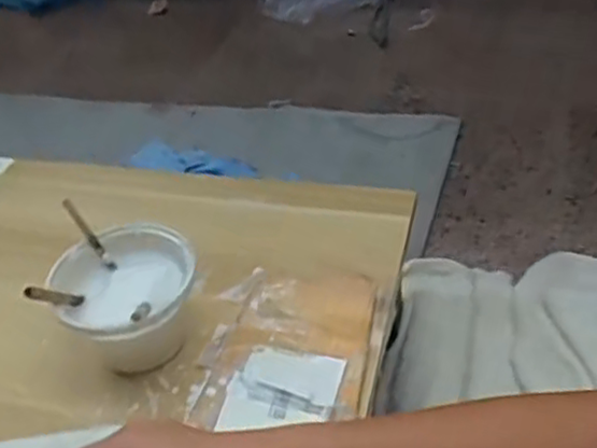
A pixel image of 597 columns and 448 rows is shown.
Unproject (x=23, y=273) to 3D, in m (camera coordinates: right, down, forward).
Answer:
(-0.251, 0.045, 0.674)

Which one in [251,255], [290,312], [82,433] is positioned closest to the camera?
[82,433]

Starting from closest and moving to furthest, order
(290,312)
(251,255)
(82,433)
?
(82,433) → (290,312) → (251,255)

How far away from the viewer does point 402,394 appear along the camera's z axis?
717 mm

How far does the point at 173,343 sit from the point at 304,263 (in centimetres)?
13.6

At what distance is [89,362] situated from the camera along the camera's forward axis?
0.589m

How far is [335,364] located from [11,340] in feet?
0.893

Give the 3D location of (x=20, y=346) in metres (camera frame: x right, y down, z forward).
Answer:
(-0.228, 0.100, 0.609)

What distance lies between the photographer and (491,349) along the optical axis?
2.391ft

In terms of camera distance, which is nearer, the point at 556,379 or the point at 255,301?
the point at 255,301

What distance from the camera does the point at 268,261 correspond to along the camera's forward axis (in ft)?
2.173

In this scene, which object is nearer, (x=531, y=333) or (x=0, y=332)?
(x=0, y=332)

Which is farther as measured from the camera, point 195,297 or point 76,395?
point 195,297

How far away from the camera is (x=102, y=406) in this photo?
0.559m

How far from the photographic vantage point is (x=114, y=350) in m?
0.593

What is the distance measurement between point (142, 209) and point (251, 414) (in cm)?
28.3

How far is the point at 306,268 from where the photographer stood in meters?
0.652

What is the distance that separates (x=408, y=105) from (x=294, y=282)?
5.014ft

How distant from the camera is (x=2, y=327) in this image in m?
0.627

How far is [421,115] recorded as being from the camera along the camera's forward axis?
2061mm

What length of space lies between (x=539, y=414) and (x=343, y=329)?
0.201 meters

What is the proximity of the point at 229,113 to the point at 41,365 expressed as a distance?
1540mm

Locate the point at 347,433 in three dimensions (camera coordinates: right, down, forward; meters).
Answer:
(0.030, 0.126, 0.445)
